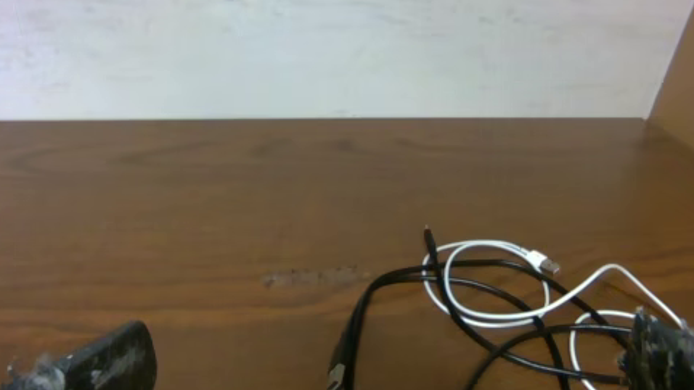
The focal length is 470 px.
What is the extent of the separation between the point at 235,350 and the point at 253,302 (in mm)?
43

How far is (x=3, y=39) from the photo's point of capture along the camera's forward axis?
0.53m

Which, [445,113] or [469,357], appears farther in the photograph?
[445,113]

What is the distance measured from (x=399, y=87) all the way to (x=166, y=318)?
43.7 cm

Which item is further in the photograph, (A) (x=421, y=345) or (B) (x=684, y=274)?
(B) (x=684, y=274)

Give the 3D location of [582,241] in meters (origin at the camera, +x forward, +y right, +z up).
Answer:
(0.420, 0.219, -0.043)

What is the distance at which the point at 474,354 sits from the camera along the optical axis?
0.991ft

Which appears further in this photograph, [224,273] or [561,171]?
[561,171]

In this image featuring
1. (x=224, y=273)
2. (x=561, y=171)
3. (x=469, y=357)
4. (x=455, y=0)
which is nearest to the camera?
(x=469, y=357)

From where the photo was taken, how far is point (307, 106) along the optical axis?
2.082 feet

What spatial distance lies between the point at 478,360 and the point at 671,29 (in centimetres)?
63.6

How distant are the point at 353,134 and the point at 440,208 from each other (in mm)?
190

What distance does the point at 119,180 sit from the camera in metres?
0.47

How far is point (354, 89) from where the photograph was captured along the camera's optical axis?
0.63m

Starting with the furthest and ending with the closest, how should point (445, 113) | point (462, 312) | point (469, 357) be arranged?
1. point (445, 113)
2. point (462, 312)
3. point (469, 357)

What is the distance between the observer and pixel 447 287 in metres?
0.35

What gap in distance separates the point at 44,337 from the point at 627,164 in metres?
0.62

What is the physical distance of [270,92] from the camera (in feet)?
2.01

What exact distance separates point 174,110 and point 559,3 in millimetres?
523

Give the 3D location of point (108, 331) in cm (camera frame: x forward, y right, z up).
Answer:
(31.3, -15.4, -8.8)

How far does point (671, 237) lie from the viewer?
1.424 feet

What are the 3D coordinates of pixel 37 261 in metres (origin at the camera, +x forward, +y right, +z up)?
(0.368, -0.232, -0.050)

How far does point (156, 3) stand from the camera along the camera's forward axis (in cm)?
53.2
